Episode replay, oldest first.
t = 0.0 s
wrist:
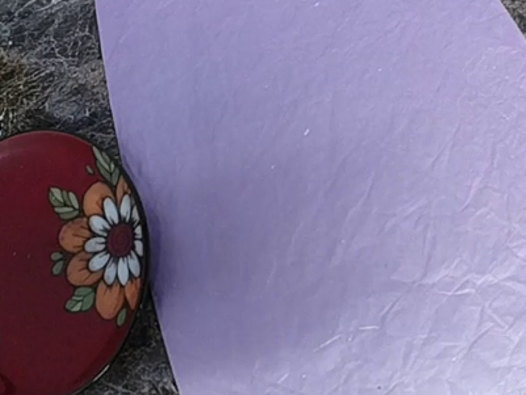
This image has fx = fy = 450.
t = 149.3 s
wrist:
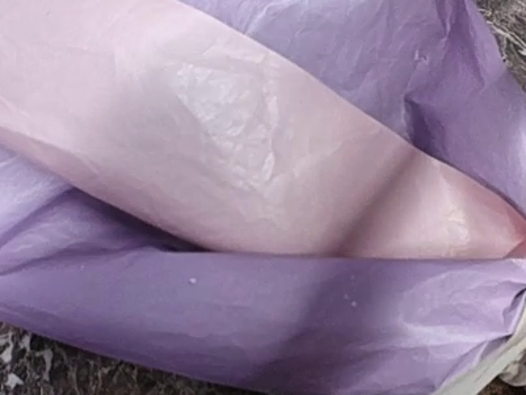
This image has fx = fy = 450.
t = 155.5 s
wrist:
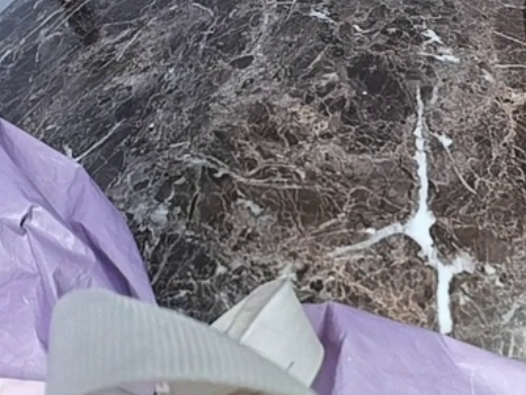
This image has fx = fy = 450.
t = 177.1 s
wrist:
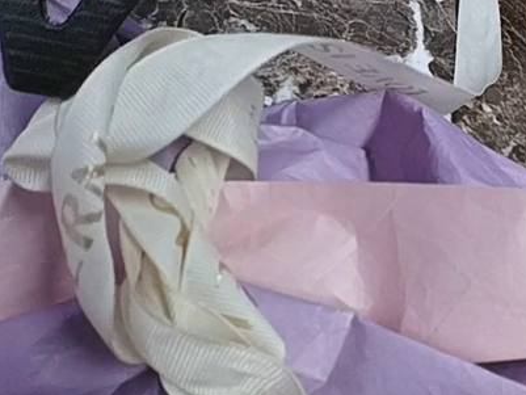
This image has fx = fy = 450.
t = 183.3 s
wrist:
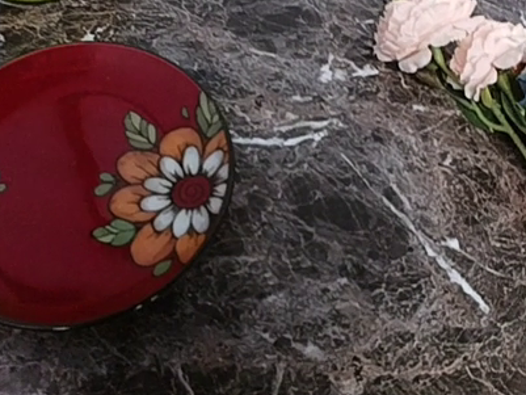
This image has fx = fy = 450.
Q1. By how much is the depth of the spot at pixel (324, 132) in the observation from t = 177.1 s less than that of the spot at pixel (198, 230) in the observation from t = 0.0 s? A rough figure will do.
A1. 98 millimetres

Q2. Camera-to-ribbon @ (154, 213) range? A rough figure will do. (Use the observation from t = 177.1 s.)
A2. about 92 millimetres

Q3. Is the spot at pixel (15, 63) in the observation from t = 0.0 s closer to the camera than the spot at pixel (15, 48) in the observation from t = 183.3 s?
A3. no

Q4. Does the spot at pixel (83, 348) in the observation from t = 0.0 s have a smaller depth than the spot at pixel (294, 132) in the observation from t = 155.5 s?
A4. yes

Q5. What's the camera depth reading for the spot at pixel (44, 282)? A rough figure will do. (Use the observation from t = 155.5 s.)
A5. about 151 millimetres

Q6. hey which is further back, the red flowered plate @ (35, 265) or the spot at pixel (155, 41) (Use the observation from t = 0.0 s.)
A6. the spot at pixel (155, 41)

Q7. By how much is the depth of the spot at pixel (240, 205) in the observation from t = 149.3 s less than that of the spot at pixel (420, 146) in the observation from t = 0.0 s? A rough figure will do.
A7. 126 millimetres

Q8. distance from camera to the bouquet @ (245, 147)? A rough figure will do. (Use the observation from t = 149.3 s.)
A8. about 108 millimetres

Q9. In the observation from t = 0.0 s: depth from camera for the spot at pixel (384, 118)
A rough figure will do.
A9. about 243 millimetres

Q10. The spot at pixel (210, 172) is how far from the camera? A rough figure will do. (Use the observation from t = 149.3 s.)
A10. about 108 millimetres

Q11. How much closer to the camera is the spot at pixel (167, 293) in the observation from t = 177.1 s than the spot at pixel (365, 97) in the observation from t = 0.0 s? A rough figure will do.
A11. 158 millimetres

